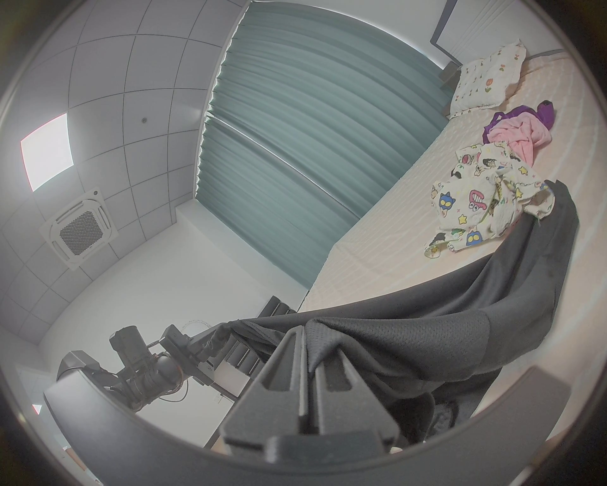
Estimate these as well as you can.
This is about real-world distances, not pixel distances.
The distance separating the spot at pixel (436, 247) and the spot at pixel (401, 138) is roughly 139 centimetres.
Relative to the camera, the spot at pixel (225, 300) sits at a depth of 243 centimetres.
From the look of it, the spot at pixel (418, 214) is 57 centimetres from the camera.
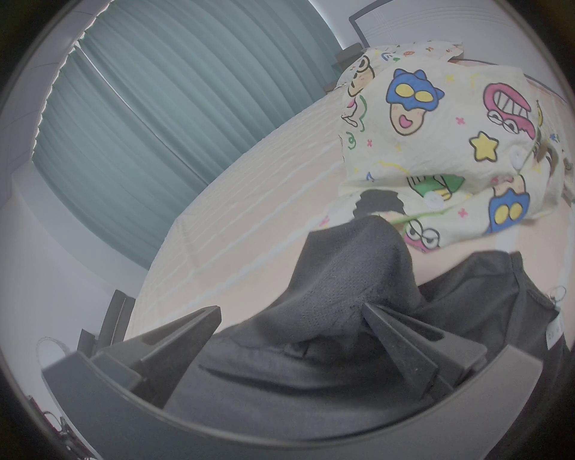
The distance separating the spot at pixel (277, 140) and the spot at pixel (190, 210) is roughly 62 centimetres.
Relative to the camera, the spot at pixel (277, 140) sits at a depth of 60 centimetres.
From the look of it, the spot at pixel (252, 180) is 44 centimetres from the camera.
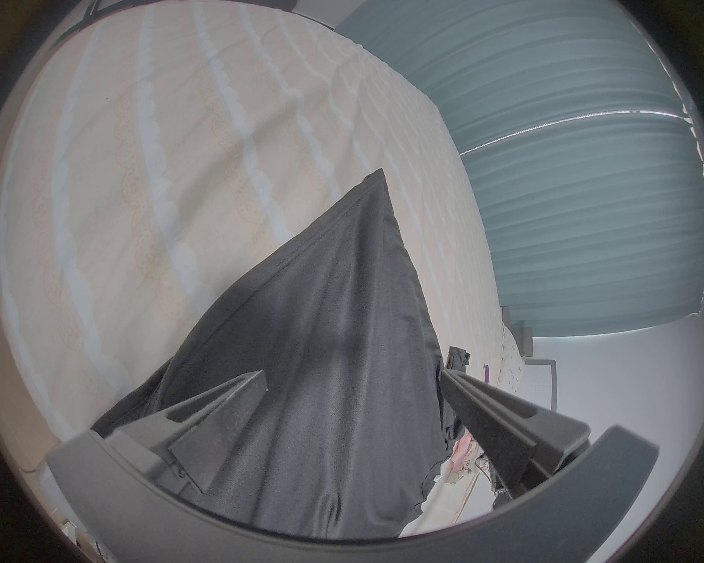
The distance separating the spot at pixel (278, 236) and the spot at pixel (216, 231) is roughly 5 centimetres.
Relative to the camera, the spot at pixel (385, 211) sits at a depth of 23 centimetres.
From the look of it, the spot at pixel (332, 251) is 17 centimetres from the camera.
